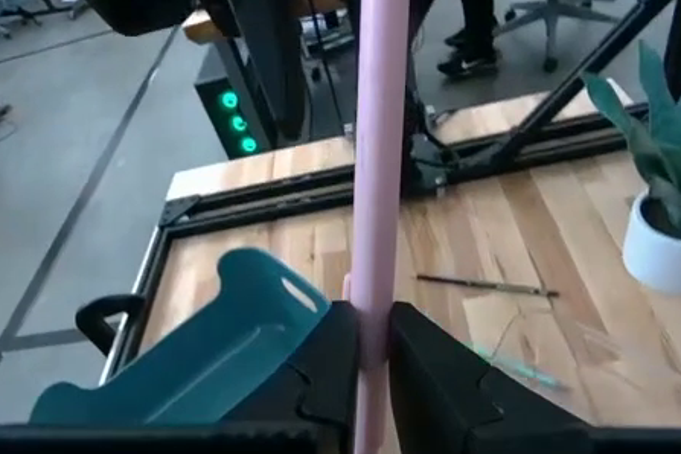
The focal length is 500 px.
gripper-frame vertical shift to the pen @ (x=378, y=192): 3 centimetres up
